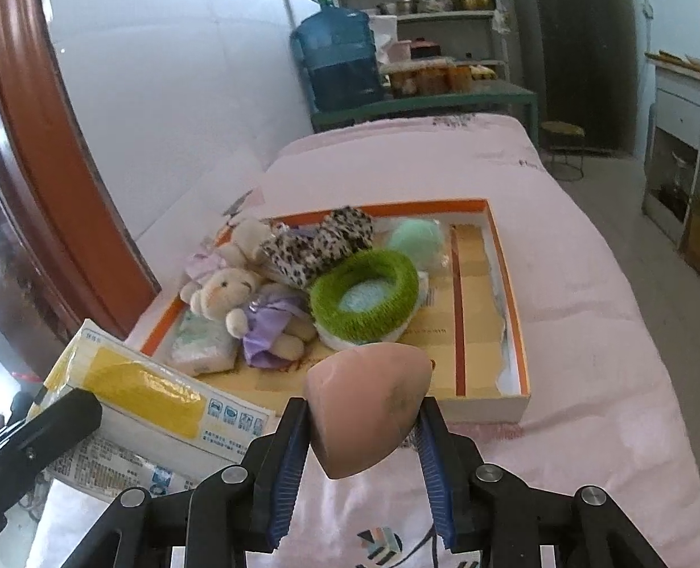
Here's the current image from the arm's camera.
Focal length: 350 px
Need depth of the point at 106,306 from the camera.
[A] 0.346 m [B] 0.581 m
A
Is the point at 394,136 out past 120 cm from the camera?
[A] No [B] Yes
A
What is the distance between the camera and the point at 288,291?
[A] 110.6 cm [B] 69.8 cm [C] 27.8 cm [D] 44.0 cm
C
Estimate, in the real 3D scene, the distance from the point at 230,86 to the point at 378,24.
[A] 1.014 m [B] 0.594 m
A
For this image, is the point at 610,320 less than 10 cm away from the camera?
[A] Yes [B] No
B
